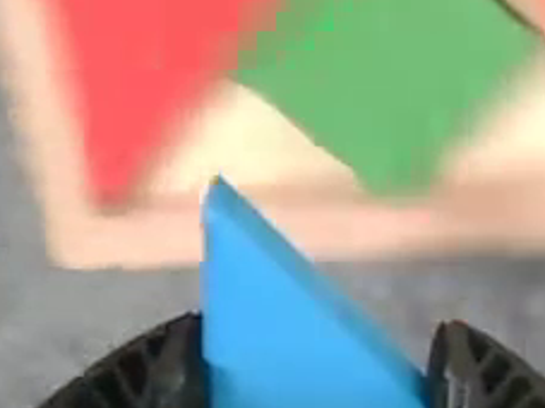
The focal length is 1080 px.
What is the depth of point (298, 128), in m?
0.173
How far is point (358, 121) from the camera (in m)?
0.172
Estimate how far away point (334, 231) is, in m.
0.183
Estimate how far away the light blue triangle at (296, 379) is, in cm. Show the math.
Real size ≈ 2.4 cm
Edges: (210, 380), (422, 378)
Apparent size = √((422 − 210)² + (380 − 378)²) = 212 px
Distance = focal length × real size / apparent size = 1080 × 2.4 / 212 = 12.2 cm
